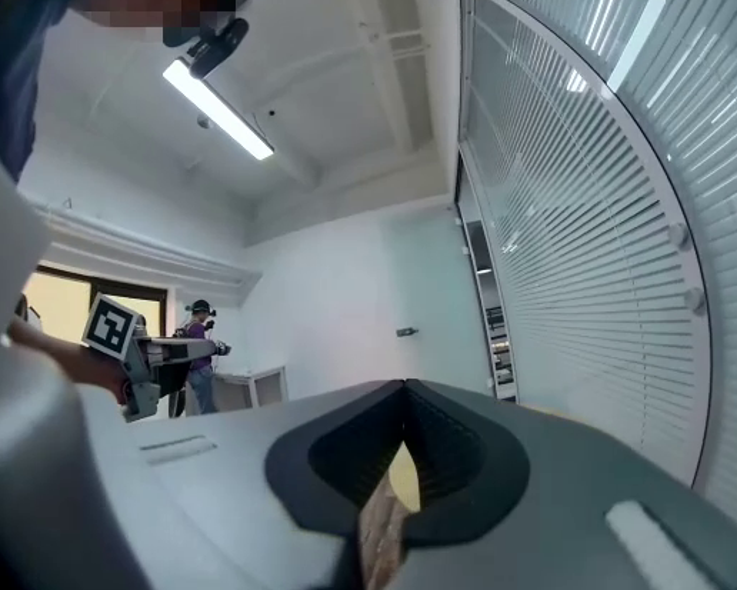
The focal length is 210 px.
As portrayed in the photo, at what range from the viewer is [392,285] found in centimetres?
231.7

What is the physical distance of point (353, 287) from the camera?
247.1 cm

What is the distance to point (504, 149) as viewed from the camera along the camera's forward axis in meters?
0.705

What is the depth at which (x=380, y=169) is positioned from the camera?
2.592 m

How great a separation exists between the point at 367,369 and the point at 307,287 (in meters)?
1.212

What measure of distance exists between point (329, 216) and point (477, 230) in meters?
1.889

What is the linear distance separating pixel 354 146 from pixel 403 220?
4.305 feet

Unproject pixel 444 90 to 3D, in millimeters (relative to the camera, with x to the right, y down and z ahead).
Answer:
(512, -1524, 1135)

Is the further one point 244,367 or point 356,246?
point 244,367

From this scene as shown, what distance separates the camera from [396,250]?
7.636 ft

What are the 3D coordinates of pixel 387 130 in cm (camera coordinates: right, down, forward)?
(17.9, -207.3, 228.7)

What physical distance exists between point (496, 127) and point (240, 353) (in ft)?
12.199

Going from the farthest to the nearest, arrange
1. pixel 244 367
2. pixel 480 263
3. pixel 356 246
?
pixel 244 367 → pixel 356 246 → pixel 480 263

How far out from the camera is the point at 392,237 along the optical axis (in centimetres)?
235.4

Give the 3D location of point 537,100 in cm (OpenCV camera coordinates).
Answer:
(49.1, -59.1, 37.5)

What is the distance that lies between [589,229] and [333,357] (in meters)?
2.514

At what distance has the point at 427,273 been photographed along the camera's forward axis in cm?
219.2

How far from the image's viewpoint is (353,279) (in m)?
2.477

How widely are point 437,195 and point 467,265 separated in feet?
3.047

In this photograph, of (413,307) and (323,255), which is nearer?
(413,307)

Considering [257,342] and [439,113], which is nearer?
[439,113]

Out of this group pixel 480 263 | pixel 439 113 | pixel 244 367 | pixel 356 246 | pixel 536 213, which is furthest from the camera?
pixel 244 367

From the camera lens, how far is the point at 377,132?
2.305m
